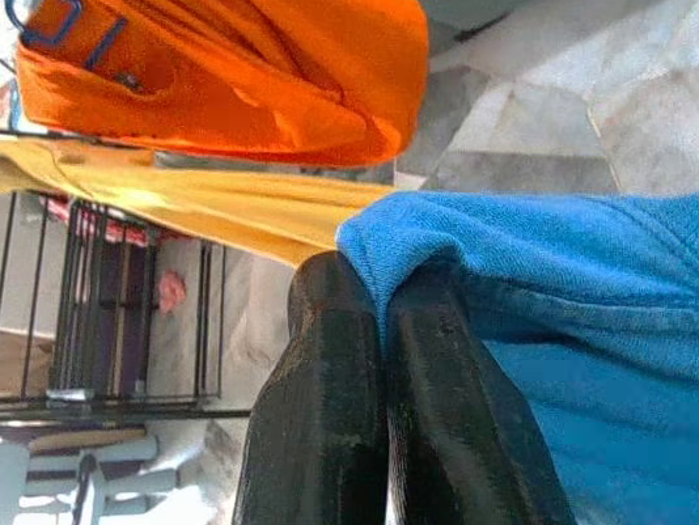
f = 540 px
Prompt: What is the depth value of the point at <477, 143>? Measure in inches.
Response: 38.8 inches

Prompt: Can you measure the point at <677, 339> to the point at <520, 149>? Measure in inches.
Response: 34.3 inches

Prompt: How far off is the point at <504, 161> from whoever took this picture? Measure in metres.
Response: 0.934 metres

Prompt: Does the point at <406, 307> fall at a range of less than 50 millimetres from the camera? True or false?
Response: false

